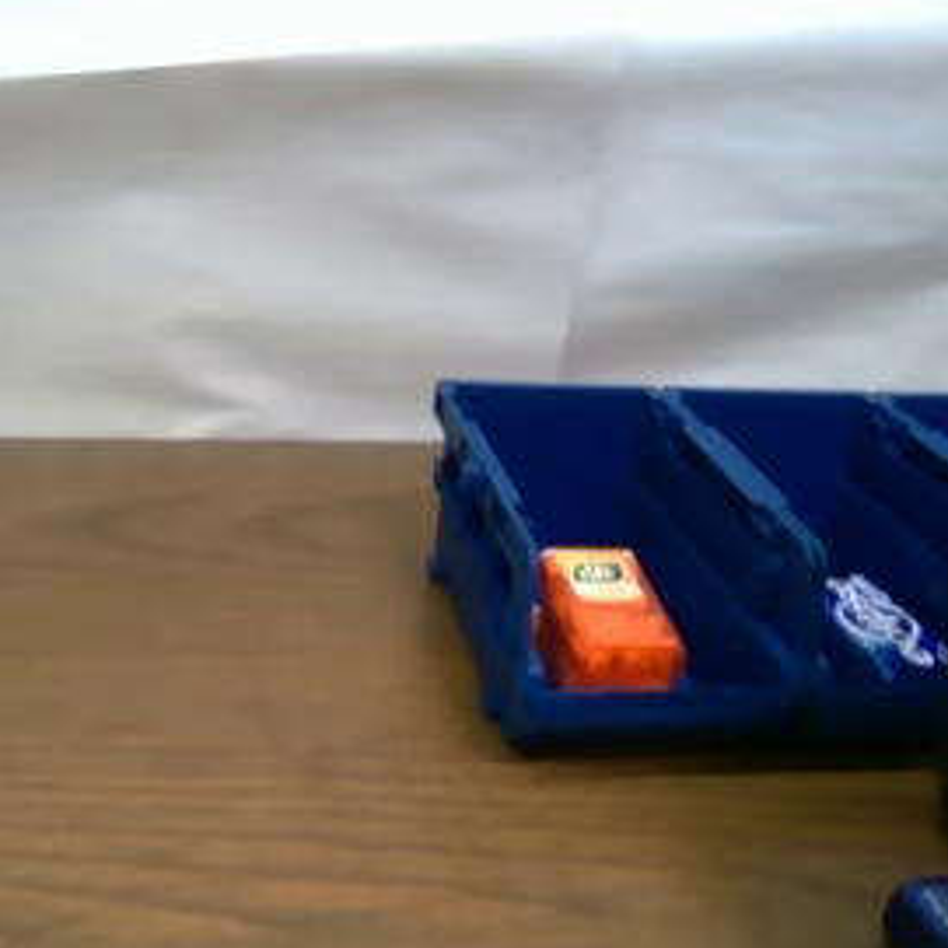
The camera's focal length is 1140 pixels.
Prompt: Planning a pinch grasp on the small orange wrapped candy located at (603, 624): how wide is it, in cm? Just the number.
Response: 4.7

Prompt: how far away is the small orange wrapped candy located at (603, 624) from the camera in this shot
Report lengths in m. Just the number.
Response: 0.395

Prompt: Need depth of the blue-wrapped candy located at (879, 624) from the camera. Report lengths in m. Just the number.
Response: 0.436

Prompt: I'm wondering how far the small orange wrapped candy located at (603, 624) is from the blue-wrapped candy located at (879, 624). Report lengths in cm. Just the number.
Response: 12.5

